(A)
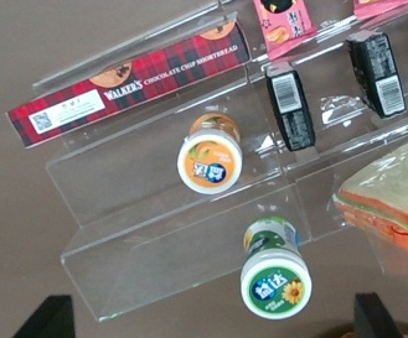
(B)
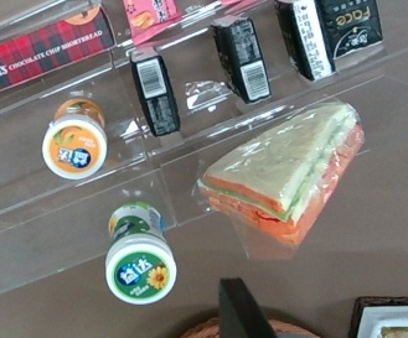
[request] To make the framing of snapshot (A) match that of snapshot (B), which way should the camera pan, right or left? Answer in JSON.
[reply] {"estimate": "right"}
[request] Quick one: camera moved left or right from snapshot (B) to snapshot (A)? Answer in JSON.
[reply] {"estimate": "left"}
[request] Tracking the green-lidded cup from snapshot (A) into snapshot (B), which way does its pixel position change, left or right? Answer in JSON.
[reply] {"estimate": "left"}
